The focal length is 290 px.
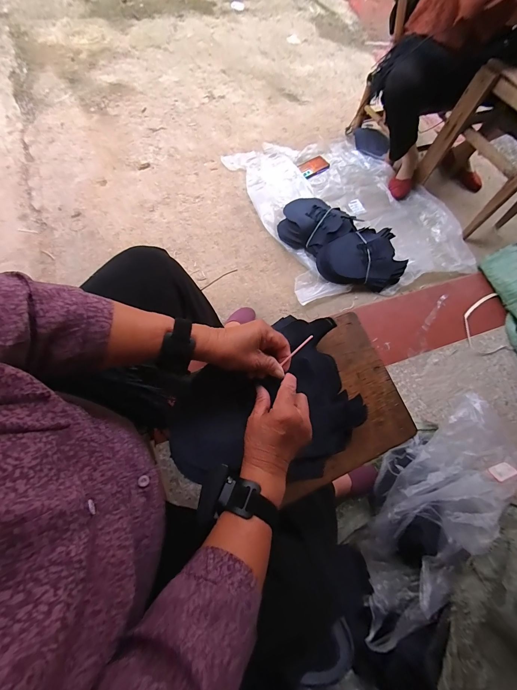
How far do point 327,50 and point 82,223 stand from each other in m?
1.57

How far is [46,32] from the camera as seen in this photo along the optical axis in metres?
1.42

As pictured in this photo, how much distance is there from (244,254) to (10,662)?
1.04m

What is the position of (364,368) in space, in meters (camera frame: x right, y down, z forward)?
(0.177, 0.039, 0.484)

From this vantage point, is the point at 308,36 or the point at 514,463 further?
the point at 308,36

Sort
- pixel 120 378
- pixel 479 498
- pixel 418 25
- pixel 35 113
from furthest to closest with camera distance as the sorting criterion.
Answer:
pixel 35 113
pixel 418 25
pixel 479 498
pixel 120 378

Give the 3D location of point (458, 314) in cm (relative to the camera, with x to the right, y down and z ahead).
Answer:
(71.4, -10.8, 103.2)

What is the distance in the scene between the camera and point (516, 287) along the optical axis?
1035 millimetres

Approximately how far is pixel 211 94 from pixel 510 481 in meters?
1.82

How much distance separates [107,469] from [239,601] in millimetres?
169

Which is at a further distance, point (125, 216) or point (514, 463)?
point (125, 216)

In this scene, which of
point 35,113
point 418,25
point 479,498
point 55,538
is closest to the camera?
point 55,538

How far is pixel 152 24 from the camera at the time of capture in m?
1.48

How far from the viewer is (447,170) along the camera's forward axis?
1314 mm

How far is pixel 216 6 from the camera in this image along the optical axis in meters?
1.53

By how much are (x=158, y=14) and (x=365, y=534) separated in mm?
2511

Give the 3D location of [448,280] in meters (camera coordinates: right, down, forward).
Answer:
(0.709, -0.239, 1.075)

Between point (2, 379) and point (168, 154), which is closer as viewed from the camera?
point (2, 379)

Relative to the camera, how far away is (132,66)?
134.7 cm

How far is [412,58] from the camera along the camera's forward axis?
92.4 centimetres

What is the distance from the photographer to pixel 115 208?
1.08m

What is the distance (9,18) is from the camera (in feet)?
4.55

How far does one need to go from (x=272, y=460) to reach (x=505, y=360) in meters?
1.08
